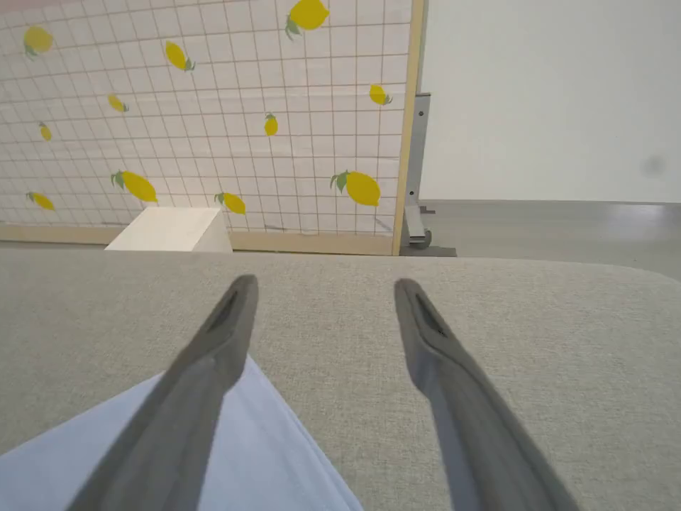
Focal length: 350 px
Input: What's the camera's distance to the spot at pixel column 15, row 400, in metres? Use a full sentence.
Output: The depth of the spot at pixel column 15, row 400 is 0.237 m.
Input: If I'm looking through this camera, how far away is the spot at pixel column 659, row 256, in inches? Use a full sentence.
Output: Measured from the camera, the spot at pixel column 659, row 256 is 36.0 in away.
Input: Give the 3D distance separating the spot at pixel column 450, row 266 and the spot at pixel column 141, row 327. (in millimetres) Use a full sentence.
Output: The actual distance between the spot at pixel column 450, row 266 and the spot at pixel column 141, row 327 is close to 309 mm.
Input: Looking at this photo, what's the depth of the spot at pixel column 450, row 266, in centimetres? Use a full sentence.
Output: The z-distance from the camera to the spot at pixel column 450, row 266 is 37.9 cm.
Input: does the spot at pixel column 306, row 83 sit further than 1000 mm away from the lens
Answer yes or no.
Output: no
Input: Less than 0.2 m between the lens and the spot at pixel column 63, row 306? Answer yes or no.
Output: no
